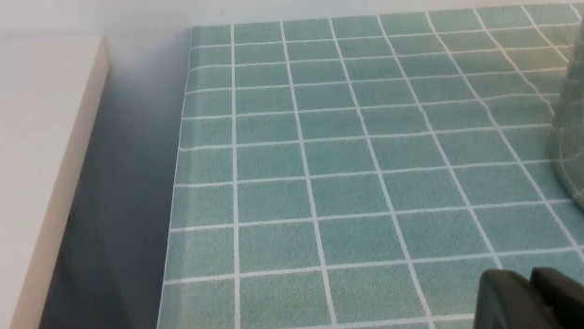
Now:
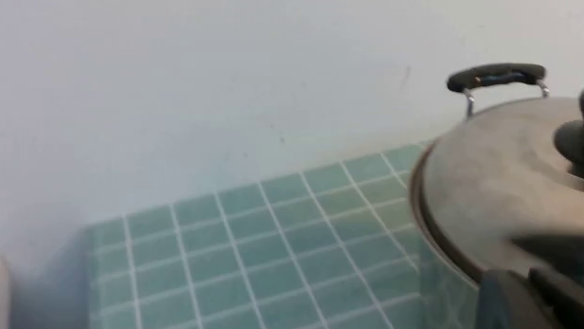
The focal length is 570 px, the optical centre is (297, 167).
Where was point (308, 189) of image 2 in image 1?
[431, 27]
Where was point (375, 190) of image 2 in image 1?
[509, 36]
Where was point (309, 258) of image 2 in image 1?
[424, 81]
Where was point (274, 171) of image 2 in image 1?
[397, 6]
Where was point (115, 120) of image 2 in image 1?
out of view
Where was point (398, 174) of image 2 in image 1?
[538, 27]
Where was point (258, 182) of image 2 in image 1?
[377, 15]
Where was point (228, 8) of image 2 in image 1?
out of view
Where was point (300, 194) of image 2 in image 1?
[422, 31]
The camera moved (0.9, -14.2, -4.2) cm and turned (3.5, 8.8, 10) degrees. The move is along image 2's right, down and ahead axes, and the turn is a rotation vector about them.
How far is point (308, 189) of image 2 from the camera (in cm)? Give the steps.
In image 1: (431, 27)
Lens distortion: small
Corrected for the turn = (431, 27) rotated by (-3.5, -8.8, -10) degrees = (318, 53)
Shift in y = 53 - 189 = -136 px
Pixels from centre = 53 - 167 = -114 px
Depth = (focal length × move down - pixels from centre × move ahead) / shift = (570 × (-14.2) - (-114) × (-4.2)) / (-136) = (-8094 - 478.8) / (-136) = -8572.8 / (-136) = 63.0 cm
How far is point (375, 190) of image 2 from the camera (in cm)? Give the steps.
In image 1: (509, 36)
Lens distortion: small
Corrected for the turn = (509, 36) rotated by (-3.5, -8.8, -10) degrees = (391, 51)
Shift in y = 51 - 190 = -139 px
Pixels from centre = 51 - 167 = -116 px
Depth = (focal length × move down - pixels from centre × move ahead) / shift = (570 × (-14.2) - (-116) × (-4.2)) / (-139) = (-8094 - 487.2) / (-139) = -8581.2 / (-139) = 61.7 cm
